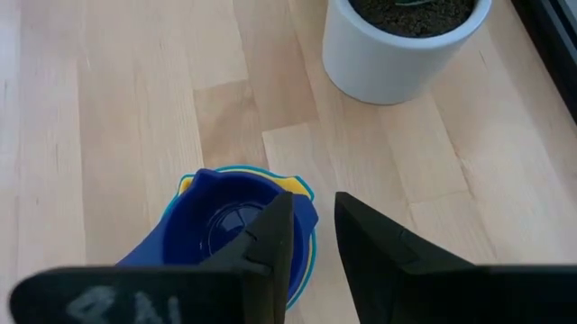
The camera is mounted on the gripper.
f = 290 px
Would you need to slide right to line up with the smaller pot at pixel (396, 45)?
Yes
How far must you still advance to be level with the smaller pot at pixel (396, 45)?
Estimated 8.5 cm.
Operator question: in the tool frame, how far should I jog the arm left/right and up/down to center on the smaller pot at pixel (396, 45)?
Move 5.2 cm right and 5.9 cm up.
